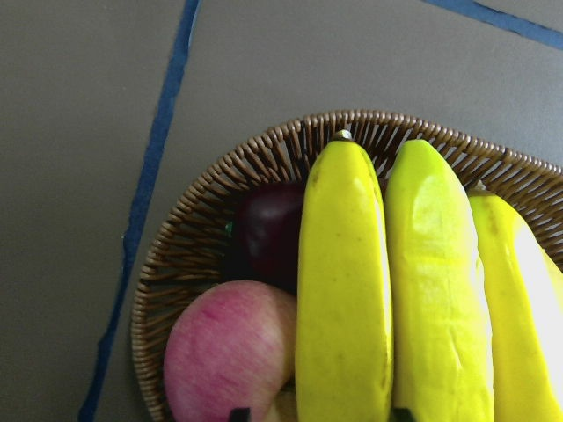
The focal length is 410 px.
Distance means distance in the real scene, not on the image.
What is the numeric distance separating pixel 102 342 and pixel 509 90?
0.298 metres

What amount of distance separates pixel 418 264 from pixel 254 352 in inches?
2.97

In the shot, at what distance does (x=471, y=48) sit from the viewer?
0.250 metres

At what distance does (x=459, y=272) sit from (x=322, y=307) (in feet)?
0.172

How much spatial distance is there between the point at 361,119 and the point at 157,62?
0.122 m

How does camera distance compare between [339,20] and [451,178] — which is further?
[339,20]

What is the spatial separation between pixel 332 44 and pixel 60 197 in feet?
0.604

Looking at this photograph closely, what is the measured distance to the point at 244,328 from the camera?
0.570 feet

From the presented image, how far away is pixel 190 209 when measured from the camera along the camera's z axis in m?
0.203

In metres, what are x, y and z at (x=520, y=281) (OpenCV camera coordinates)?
(0.095, 0.029, 0.162)

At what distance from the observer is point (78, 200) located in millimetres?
239

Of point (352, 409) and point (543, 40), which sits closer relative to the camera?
point (352, 409)

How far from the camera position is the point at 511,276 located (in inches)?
6.39

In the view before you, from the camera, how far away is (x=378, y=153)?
0.740 ft

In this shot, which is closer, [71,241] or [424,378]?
[424,378]

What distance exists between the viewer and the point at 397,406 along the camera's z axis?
148 millimetres

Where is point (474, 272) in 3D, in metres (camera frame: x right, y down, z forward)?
(0.073, 0.024, 0.154)

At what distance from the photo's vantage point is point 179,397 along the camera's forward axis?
17.8 centimetres

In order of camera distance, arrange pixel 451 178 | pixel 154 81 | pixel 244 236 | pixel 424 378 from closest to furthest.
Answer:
pixel 424 378
pixel 451 178
pixel 244 236
pixel 154 81

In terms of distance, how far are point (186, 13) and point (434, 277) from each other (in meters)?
0.195

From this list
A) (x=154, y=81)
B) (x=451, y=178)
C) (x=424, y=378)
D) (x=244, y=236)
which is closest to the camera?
(x=424, y=378)

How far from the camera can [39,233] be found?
9.39 inches

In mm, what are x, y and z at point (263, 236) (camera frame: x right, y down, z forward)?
(-9, 13, 192)
